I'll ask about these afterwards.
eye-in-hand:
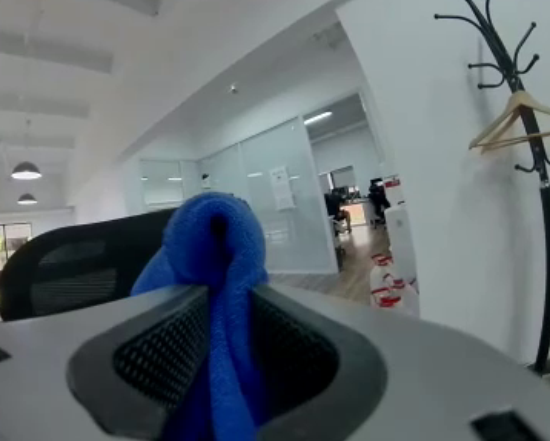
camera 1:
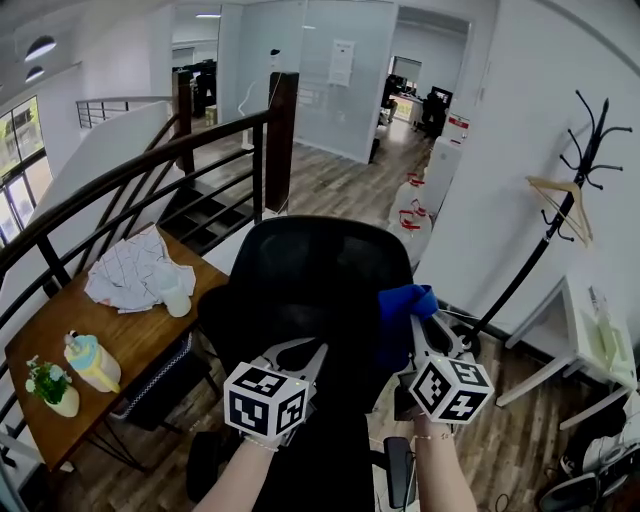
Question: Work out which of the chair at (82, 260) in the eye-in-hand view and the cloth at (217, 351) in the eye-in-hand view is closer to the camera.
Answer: cloth

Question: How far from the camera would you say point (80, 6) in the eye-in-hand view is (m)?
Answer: 1.30

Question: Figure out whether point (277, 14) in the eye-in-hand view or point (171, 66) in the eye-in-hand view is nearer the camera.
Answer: point (277, 14) in the eye-in-hand view

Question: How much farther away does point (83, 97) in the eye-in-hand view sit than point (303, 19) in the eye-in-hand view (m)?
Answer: 1.72

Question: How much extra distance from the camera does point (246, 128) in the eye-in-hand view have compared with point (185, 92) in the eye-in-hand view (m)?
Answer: 1.85

